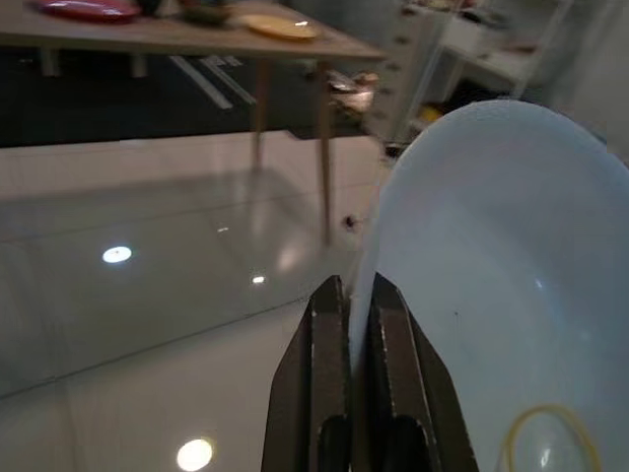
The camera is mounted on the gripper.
The image puts the point at 566,440 at a depth of 131 millimeters.
Comparing the point at 579,337 with the point at 68,399, the nearer to the camera is the point at 579,337.
The segment joining the point at 68,399 and the point at 506,359 has a length of 994 millimeters.
The z-distance from the camera to the point at 506,359 is 138 millimeters.
The scene depth at the point at 460,314 is 133 millimeters.
Relative to the camera, the point at 550,339 sits at a depth of 146 millimeters.
Straight-line distance, the point at 566,440 to the point at 550,339: 32 millimeters.
Judging by eye, the point at 459,258 is 137 millimeters from the camera.
